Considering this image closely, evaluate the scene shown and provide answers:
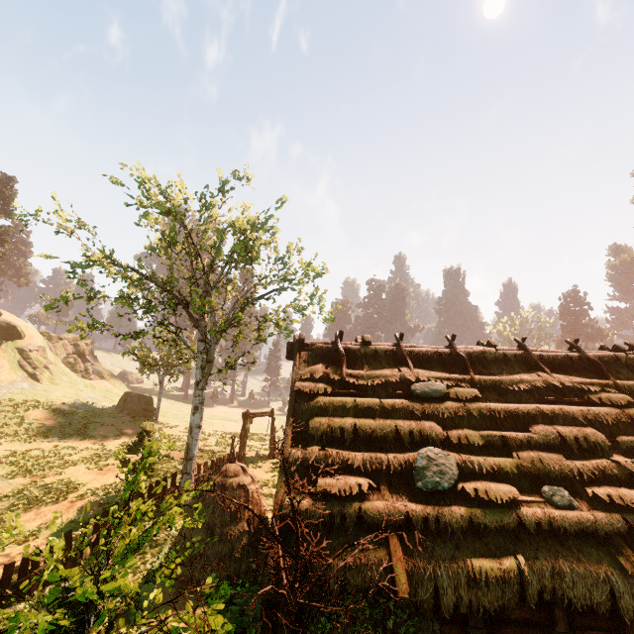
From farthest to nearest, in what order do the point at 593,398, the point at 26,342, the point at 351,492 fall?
the point at 26,342 > the point at 593,398 > the point at 351,492

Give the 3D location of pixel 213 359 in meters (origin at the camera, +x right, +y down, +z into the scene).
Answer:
(-5.19, 2.11, 15.88)

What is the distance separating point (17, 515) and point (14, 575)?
9497 mm

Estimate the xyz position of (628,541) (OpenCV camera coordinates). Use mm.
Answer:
(5586, 4023, 5684)

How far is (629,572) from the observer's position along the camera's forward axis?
17.1ft

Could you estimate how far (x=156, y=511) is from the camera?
14.2 metres

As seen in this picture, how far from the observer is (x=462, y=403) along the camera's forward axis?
8172mm

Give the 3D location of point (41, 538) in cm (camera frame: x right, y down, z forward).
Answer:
(-1117, 897, 1284)

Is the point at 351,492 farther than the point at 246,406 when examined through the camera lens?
No

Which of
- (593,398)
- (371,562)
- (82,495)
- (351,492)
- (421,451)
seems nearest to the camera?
(371,562)

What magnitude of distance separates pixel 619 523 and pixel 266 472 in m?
19.5

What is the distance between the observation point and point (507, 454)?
7156 millimetres

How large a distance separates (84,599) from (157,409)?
3462 centimetres

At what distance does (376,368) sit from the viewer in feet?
31.1

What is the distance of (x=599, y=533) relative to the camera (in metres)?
5.71

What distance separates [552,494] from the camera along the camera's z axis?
247 inches

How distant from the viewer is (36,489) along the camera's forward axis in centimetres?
1659

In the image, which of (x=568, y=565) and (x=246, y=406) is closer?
(x=568, y=565)

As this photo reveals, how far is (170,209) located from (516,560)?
14940mm

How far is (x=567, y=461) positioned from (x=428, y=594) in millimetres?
4300

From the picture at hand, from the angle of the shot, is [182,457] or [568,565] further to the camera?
[182,457]

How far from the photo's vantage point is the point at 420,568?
5.25 m

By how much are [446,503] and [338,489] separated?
82.5 inches
